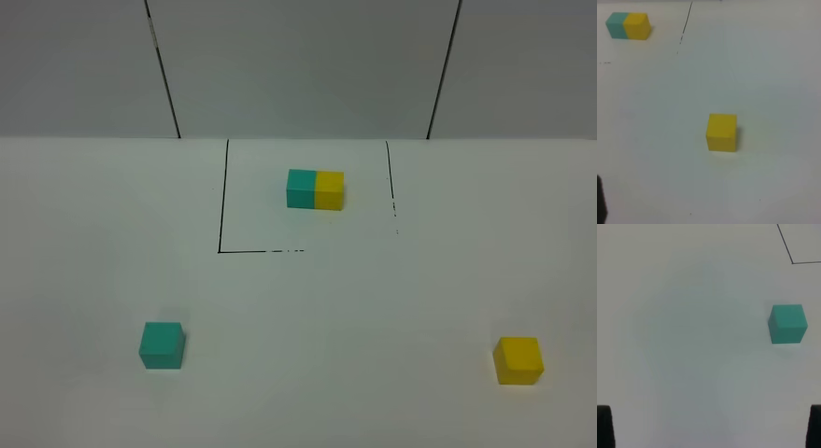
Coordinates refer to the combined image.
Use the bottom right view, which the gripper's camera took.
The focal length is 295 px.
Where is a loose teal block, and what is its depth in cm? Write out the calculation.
Position in the image: (788, 323)
Edges: (768, 324), (807, 323)
Apparent size = sqrt((807 - 768)**2 + (324 - 323)**2) = 39 px
Real size ~ 4.9 cm
Distance = focal length * real size / apparent size = 295 * 4.9 / 39 = 37.1 cm
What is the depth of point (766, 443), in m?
0.297
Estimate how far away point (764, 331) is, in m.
0.379
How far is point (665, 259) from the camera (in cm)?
45.7
